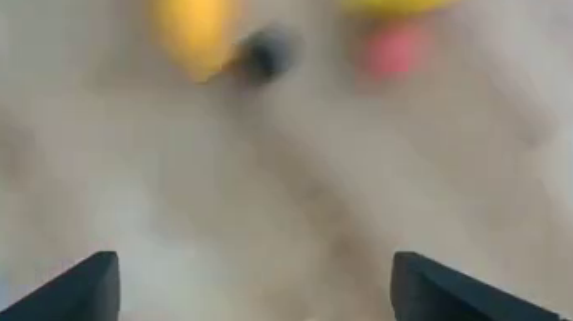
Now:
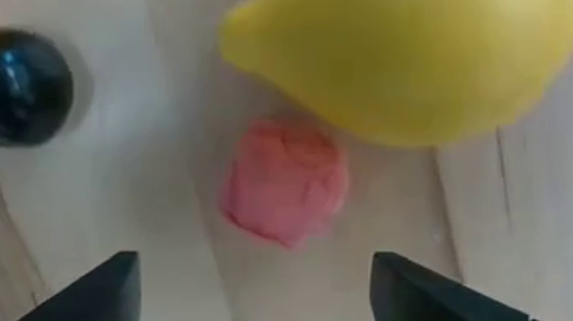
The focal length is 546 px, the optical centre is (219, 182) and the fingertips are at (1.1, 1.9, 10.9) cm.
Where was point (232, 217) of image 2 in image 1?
[376, 66]
